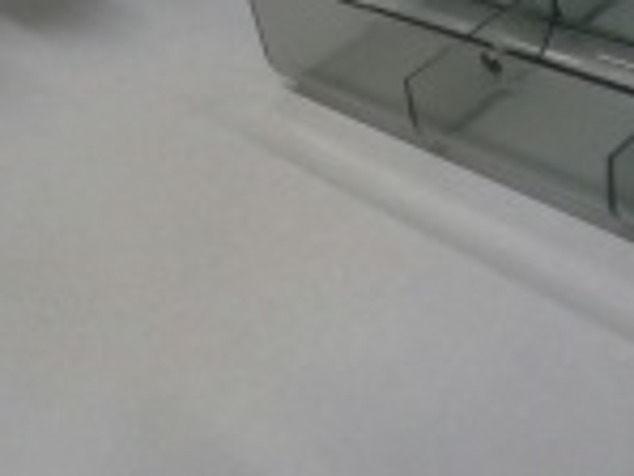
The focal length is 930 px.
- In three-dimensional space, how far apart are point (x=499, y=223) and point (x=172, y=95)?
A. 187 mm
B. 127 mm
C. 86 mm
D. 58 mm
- B
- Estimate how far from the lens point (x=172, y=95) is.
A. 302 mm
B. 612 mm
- A
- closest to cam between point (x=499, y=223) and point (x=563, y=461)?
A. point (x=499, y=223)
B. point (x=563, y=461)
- B
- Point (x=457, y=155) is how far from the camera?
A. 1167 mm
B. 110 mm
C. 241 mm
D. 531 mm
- C
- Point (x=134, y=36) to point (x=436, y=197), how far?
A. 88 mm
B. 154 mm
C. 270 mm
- B
